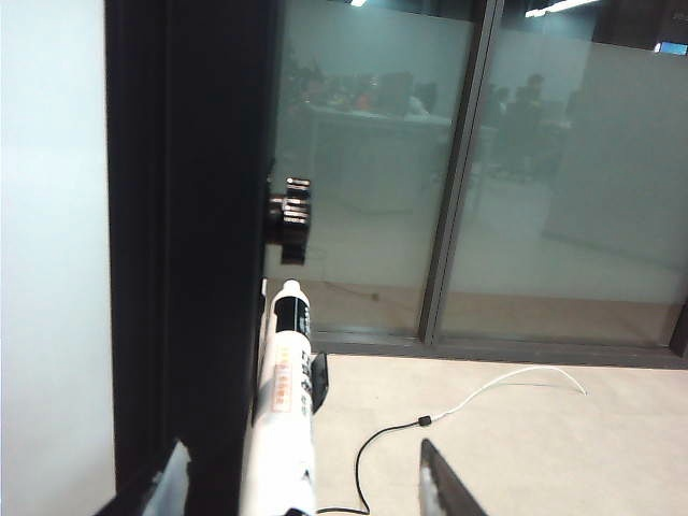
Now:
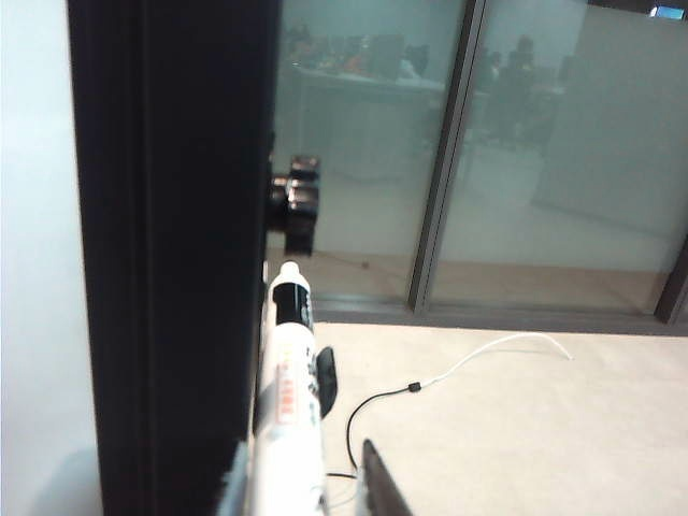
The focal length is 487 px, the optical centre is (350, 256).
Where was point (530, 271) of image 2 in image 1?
[541, 303]
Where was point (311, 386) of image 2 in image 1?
[304, 383]
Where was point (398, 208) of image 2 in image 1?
[407, 239]
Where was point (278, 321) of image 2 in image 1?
[278, 329]
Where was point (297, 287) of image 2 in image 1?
[297, 300]
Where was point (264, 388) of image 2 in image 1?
[263, 384]
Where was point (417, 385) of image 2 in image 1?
[427, 419]
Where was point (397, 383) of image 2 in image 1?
[407, 416]
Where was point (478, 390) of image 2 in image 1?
[490, 424]
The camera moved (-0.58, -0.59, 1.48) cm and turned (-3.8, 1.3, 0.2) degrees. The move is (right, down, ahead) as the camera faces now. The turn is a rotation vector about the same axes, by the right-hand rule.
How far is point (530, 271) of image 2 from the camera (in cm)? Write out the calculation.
Same point in image 1: (541, 303)
Lens distortion: small
With the camera's turn undone = (541, 303) rotated by (3.8, -1.3, -0.2) degrees = (528, 270)
Shift in x = 528 - 530 = -2 px, too small to triangulate
Depth by eye ≈ 189.1 cm
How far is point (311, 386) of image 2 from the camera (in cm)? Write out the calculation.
Same point in image 1: (304, 383)
Lens distortion: small
With the camera's turn undone = (304, 383) rotated by (3.8, -1.3, -0.2) degrees = (294, 349)
Shift in y = 349 - 386 = -37 px
Pixels from centre = 349 - 256 = 93 px
Depth = (focal length * move down - pixels from centre * move ahead) / shift = (487 * (-0.59) - 93 * 1.48) / (-37) = (-287.33 - 137.64) / (-37) = -424.97 / (-37) = 11.5 cm
